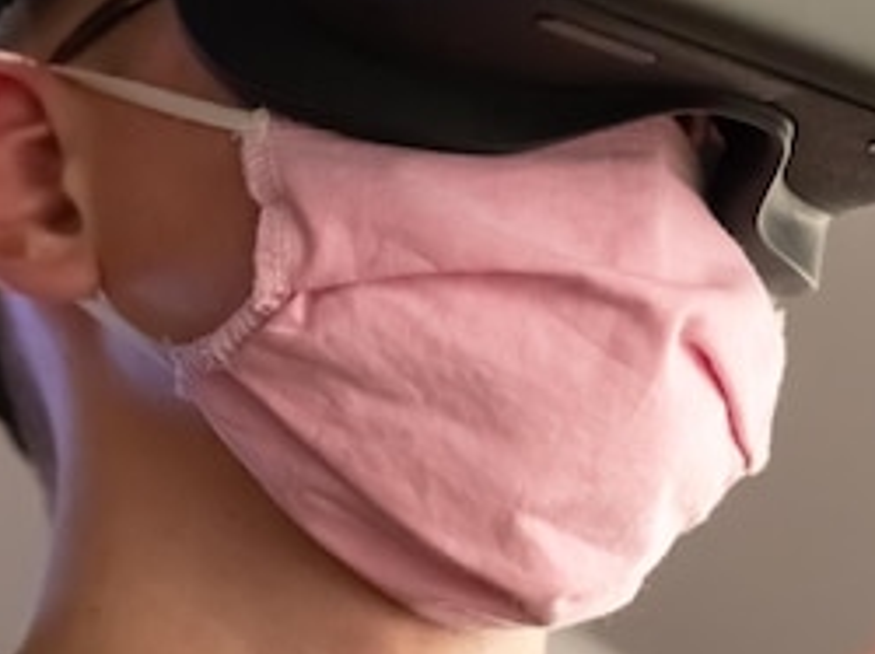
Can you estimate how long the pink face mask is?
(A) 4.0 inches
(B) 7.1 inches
B
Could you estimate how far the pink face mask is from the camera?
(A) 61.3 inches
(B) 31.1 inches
B
